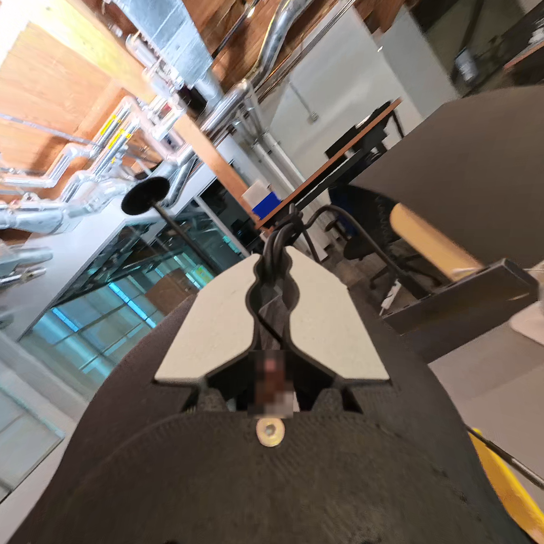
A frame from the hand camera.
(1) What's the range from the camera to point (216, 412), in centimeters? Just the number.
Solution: 5.3
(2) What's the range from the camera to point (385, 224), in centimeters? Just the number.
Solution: 160.2
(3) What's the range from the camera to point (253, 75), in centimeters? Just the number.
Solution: 302.1
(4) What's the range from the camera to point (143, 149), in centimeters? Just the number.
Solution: 343.8
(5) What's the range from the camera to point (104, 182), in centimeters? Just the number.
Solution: 263.0
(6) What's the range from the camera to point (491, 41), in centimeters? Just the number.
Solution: 477.3
